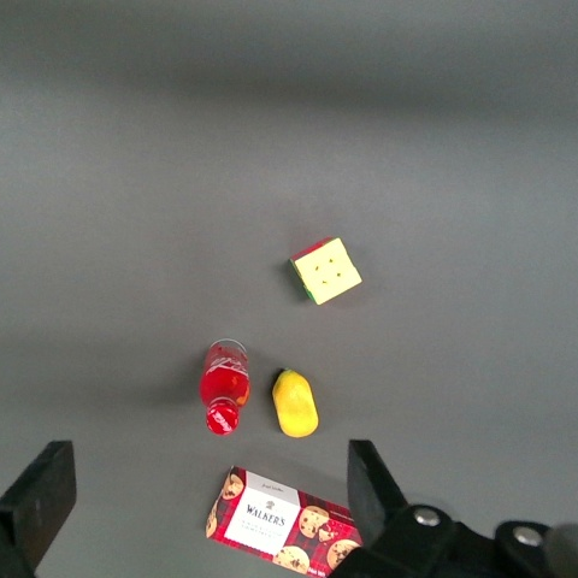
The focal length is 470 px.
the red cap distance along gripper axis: 23.9 centimeters
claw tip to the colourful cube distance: 38.7 centimeters
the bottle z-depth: 45.1 centimeters
